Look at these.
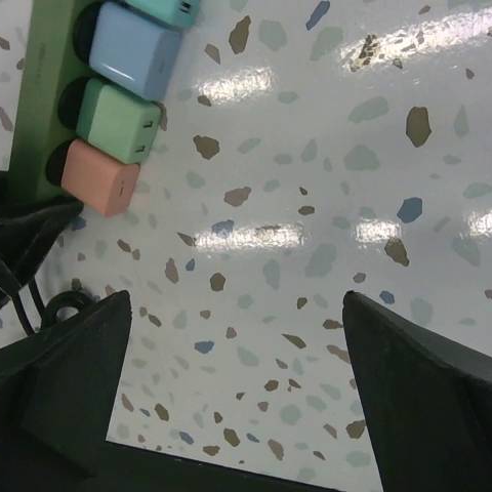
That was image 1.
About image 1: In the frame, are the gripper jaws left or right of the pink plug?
Right.
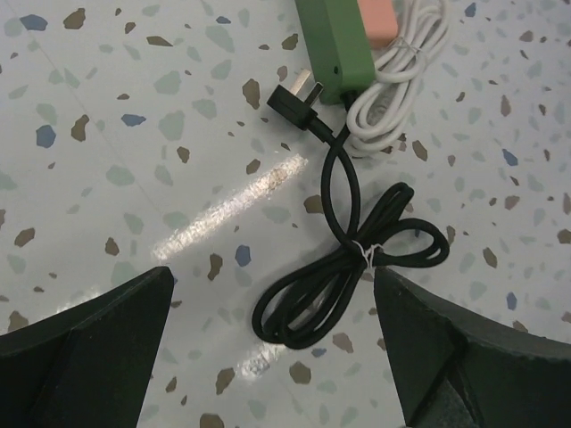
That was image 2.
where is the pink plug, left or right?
Right.
